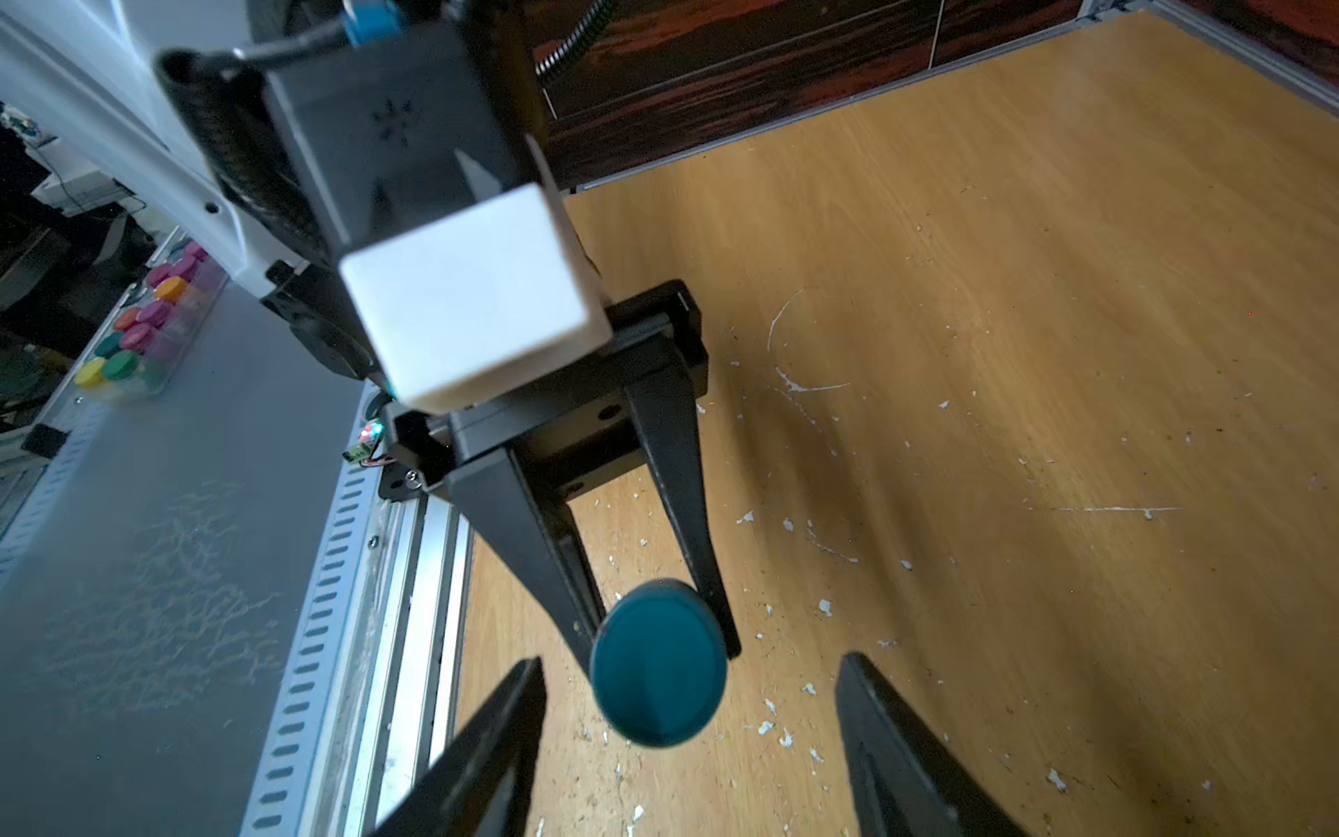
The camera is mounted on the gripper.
true width of the blue lid at pixel (657,658) = 3.2 cm
camera depth of the blue lid at pixel (657,658) = 10.7 cm
